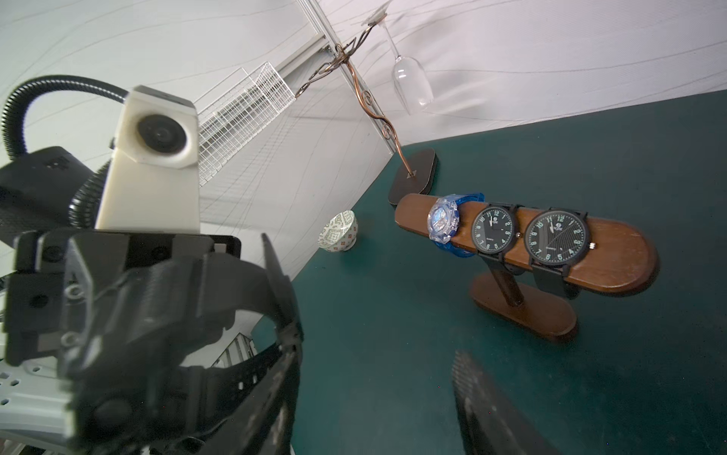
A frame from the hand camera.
Would turning the camera to the right make the black analog watch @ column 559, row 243 drift toward the edge of the frame?
A) yes B) no
Answer:
B)
With 12 o'clock as straight ahead, which is closer to the direction of the black analog watch for a viewer in front of the camera looking back at it: 9 o'clock or 3 o'clock?
A) 3 o'clock B) 9 o'clock
Answer:
B)
Moving sideways, through which edge could the brown wooden stand @ column 534, row 308 leave the frame after the shorter trip: right or left?
A) left B) right
Answer:
B)
